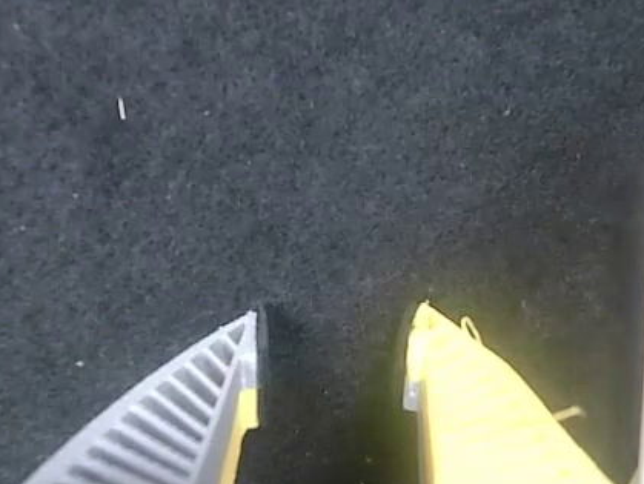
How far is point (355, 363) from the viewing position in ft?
0.45

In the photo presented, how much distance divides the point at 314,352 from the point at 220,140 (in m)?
0.04

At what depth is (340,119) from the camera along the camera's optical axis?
130 millimetres

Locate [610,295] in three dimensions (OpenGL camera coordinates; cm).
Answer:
(5.7, -1.1, -13.7)

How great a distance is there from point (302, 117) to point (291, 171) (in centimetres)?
1.0

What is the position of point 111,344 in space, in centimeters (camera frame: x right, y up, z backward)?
(-4.0, -2.0, -13.4)

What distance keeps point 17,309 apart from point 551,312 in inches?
4.01

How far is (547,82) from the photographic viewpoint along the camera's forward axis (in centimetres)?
13.0

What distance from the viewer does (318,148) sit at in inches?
5.14

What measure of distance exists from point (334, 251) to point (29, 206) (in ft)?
0.18

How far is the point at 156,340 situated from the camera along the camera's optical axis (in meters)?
0.14

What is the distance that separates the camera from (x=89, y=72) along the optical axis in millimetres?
127

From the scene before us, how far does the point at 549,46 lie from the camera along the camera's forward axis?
0.13 meters

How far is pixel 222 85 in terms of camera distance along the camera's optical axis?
129 millimetres

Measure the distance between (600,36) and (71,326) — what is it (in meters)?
0.11

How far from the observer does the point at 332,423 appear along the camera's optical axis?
0.14m

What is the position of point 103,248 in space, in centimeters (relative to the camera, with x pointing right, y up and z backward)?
(-4.1, -0.1, -13.2)

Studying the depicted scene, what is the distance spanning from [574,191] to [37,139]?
100 millimetres
